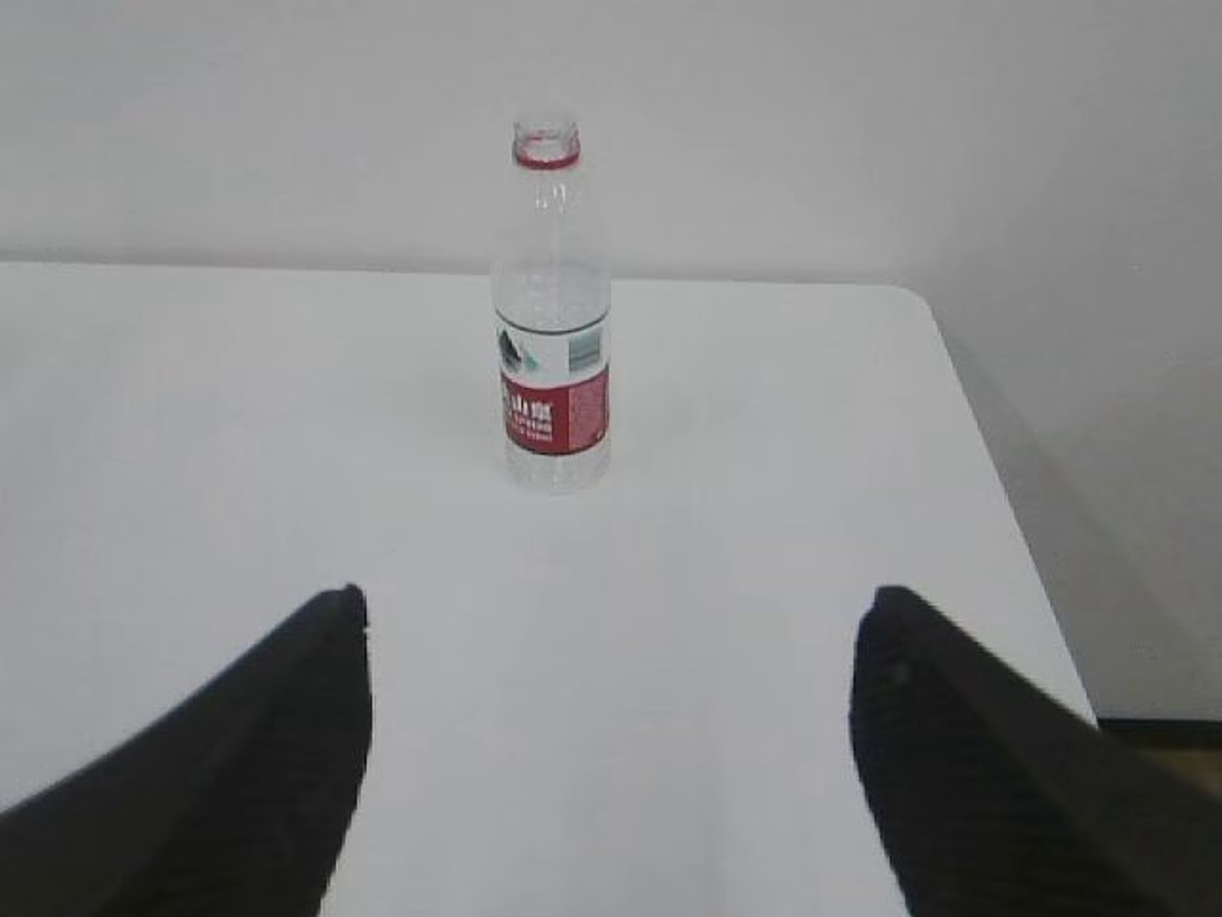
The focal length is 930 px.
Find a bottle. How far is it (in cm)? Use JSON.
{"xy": [548, 272], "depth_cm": 45.4}
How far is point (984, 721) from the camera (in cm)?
8.4
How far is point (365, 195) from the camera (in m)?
0.70
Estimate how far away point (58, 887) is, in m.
0.06
